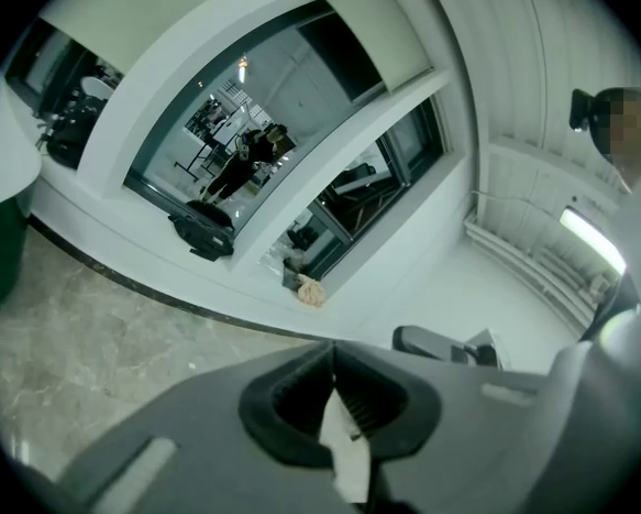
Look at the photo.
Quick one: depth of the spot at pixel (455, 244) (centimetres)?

203.4 cm

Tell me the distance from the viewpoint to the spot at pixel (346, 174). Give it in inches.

113.7 in

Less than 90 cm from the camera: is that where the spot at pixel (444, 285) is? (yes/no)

no

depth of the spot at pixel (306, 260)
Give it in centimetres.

166.3 cm

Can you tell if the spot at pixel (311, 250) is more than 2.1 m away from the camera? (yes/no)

no

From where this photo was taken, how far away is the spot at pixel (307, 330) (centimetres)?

146.4 cm

